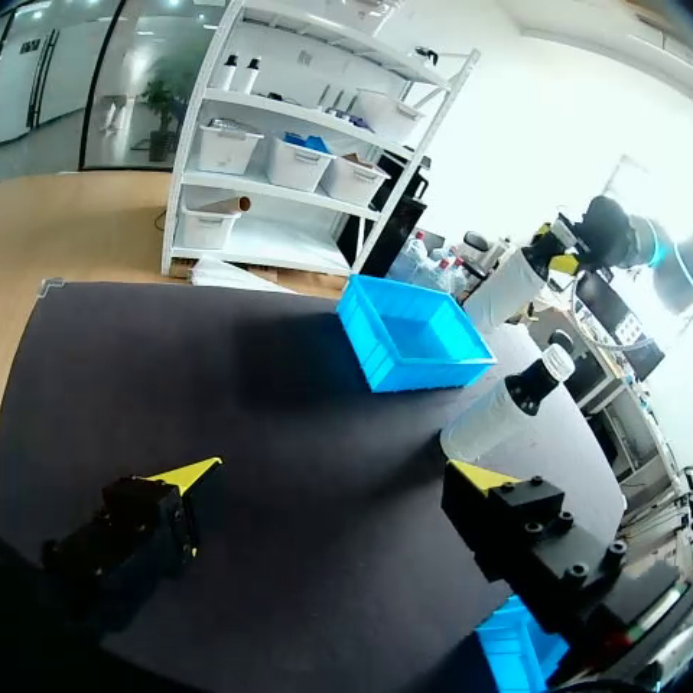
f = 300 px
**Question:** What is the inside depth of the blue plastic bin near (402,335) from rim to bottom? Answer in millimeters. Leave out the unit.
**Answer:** 68

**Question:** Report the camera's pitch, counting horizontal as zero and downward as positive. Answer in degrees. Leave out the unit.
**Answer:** 39

